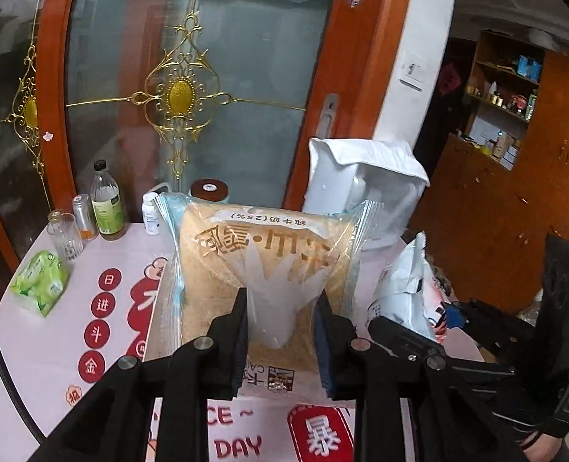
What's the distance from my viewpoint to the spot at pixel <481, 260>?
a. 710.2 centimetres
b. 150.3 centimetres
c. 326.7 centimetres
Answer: b
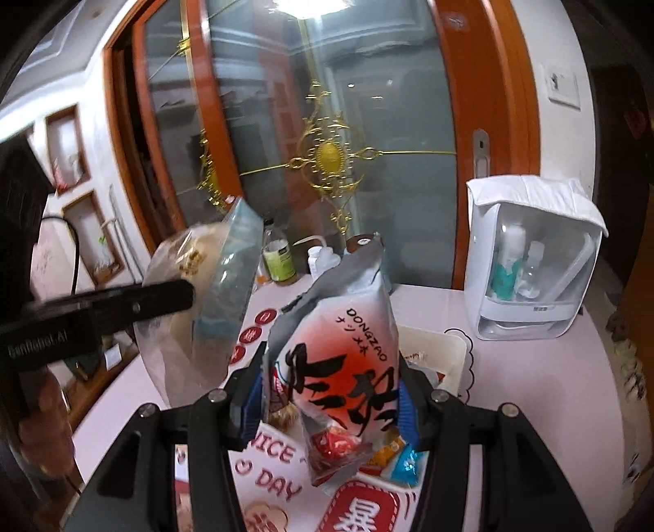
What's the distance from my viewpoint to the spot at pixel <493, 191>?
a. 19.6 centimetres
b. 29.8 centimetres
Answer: b
